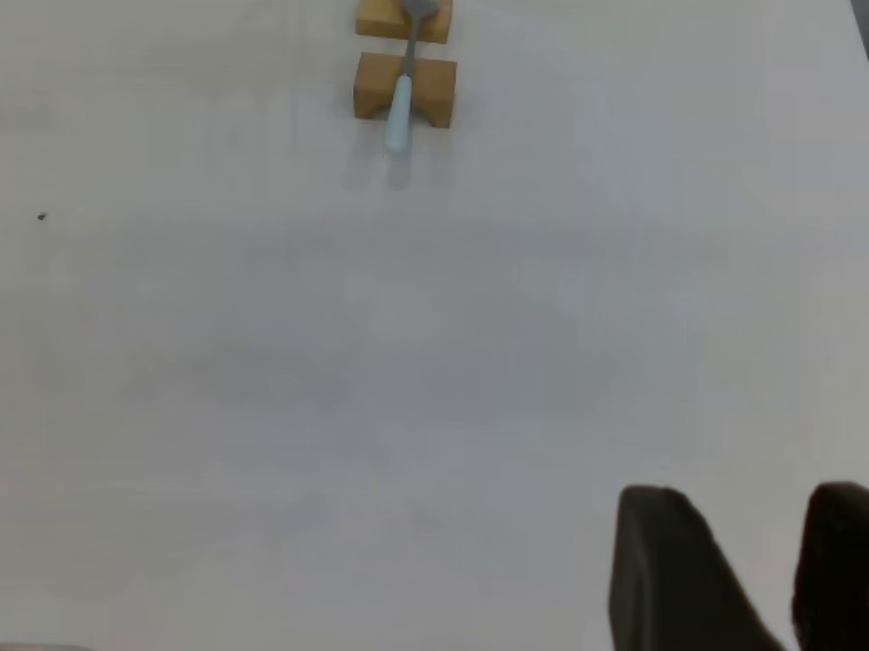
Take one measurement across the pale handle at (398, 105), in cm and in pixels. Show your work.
Physical size: about 4.8 cm
Edges: (395, 153), (401, 75)
Size in the image = sqrt((401 - 395)^2 + (153 - 75)^2) = 78 px
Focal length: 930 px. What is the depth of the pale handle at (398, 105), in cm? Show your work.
Distance = focal length * physical size / size in the image = 930 * 4.8 / 78 = 57.2 cm
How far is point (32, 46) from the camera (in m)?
0.62
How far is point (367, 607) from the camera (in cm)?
44.7
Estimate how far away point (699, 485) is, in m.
0.48
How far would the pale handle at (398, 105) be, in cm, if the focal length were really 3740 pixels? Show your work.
Distance = focal length * physical size / size in the image = 3740 * 4.8 / 78 = 230.2 cm
